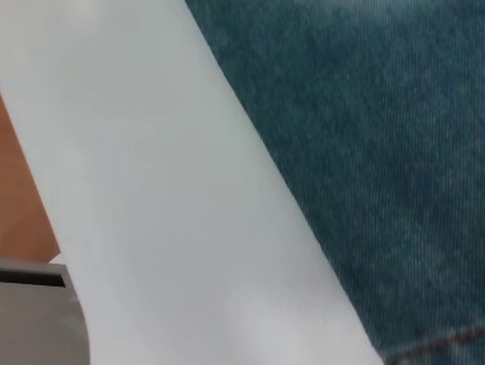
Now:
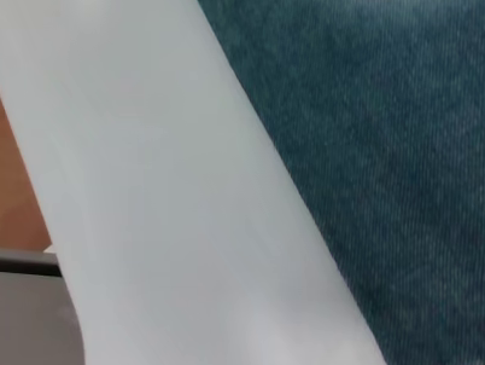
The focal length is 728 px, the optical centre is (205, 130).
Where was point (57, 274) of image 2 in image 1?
[60, 284]
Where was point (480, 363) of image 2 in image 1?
[453, 331]
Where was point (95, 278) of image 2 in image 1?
[96, 269]
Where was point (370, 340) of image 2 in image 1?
[353, 315]
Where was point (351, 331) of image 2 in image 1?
[335, 308]
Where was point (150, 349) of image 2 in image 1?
[148, 334]
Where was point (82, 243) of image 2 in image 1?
[83, 237]
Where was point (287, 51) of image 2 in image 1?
[271, 51]
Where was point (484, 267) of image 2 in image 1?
[455, 244]
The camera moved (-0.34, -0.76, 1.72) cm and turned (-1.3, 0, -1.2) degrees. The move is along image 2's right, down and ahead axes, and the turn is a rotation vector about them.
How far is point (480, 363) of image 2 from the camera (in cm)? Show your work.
Same point in image 1: (453, 331)
Lens distortion: small
Corrected for the turn = (453, 331) rotated by (1.3, 0, 1.2) degrees = (447, 318)
Disparity in y = 318 - 363 = -45 px
Pixels from centre = 318 - 130 = 188 px
Depth = (focal length · move down - pixels from centre · move ahead) / disparity = (728 · (-0.76) - 188 · 1.72) / (-45) = (-553.28 - 323.36) / (-45) = -876.64 / (-45) = 19.5 cm
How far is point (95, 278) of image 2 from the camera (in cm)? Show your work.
Same point in image 1: (96, 269)
Lens distortion: small
Corrected for the turn = (96, 269) rotated by (1.3, 0, 1.2) degrees = (94, 250)
Disparity in y = 250 - 278 = -28 px
Pixels from centre = 250 - 130 = 120 px
Depth = (focal length · move down - pixels from centre · move ahead) / disparity = (728 · (-0.76) - 120 · 1.72) / (-28) = (-553.28 - 206.4) / (-28) = -759.68 / (-28) = 27.1 cm
